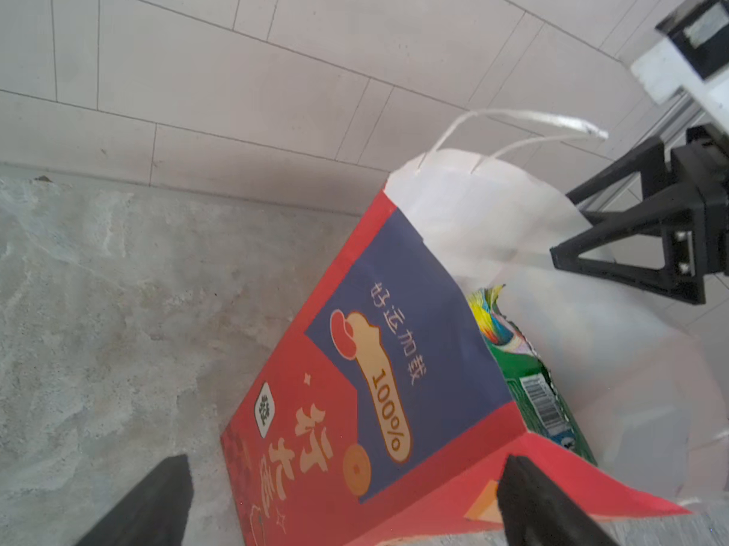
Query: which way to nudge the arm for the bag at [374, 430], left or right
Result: right
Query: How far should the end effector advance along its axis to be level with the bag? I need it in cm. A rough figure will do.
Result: 6 centimetres
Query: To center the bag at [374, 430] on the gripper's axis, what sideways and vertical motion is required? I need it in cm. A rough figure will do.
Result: right 1 centimetre; down 6 centimetres
